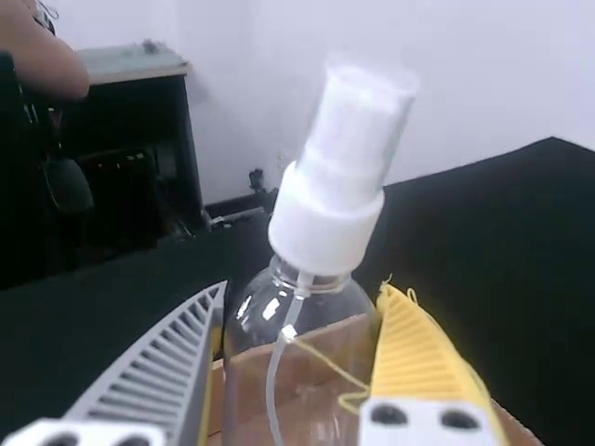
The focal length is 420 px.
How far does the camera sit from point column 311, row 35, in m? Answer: 1.183 m.
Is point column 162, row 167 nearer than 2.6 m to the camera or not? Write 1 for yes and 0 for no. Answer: 1
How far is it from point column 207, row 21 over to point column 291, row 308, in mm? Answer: 1591 mm.
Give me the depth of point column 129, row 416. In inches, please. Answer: 3.1 in.
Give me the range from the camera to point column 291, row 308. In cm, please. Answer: 10.8 cm.
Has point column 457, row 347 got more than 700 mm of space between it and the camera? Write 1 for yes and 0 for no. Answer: 0
